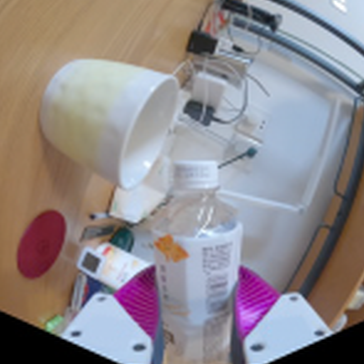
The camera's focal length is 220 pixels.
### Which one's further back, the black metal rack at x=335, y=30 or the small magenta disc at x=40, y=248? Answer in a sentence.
Of the black metal rack at x=335, y=30 and the small magenta disc at x=40, y=248, the one with the larger depth is the black metal rack.

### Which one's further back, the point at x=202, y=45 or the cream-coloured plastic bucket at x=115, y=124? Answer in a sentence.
Of the point at x=202, y=45 and the cream-coloured plastic bucket at x=115, y=124, the one with the larger depth is the point at x=202, y=45.

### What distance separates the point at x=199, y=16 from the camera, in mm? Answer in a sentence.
From the lens, the point at x=199, y=16 is about 318 mm away.

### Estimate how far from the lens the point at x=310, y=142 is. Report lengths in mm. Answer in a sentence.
The point at x=310, y=142 has a depth from the camera of 537 mm.

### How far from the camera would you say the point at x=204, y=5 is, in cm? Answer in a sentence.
The point at x=204, y=5 appears at a camera distance of 30.7 cm.

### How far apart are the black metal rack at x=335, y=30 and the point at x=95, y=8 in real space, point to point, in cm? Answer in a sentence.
distance from the black metal rack at x=335, y=30 to the point at x=95, y=8 is roughly 53.5 cm

